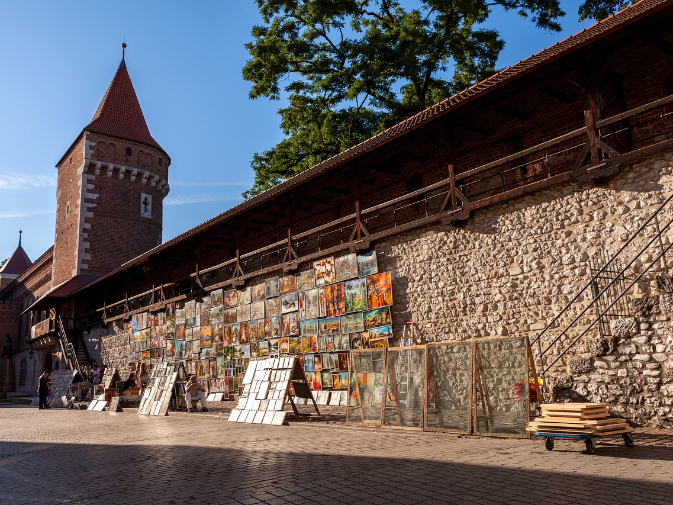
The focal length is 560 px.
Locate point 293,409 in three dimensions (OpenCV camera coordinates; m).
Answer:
(-0.86, 3.10, 11.00)

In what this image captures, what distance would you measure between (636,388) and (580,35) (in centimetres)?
570

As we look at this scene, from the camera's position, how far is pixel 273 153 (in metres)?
24.6

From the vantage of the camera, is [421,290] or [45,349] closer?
[421,290]

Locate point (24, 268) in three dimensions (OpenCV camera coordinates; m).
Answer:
(-32.63, 1.67, 57.65)

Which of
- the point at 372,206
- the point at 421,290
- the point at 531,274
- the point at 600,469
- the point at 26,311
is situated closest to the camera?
the point at 600,469

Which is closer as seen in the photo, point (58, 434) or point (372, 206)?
point (58, 434)

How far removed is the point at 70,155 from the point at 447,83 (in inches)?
999

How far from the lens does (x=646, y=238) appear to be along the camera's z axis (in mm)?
8432

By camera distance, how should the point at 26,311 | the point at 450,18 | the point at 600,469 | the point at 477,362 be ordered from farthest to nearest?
the point at 26,311 → the point at 450,18 → the point at 477,362 → the point at 600,469

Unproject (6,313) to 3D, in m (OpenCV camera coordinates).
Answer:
(-26.46, 4.89, 44.20)

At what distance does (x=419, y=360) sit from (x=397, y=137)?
4797mm

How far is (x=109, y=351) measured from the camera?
2571 cm

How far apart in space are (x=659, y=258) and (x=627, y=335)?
1243 mm

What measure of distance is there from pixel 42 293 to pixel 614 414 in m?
41.7

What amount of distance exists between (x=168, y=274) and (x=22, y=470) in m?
18.5

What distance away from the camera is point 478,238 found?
10772 mm

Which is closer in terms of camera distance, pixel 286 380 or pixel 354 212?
pixel 286 380

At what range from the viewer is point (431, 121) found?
35.4 feet

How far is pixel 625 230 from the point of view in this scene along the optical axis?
342 inches

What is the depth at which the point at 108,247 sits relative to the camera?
32753 mm

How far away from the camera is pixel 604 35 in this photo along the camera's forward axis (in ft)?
27.0

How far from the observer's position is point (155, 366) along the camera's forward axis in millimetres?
15331
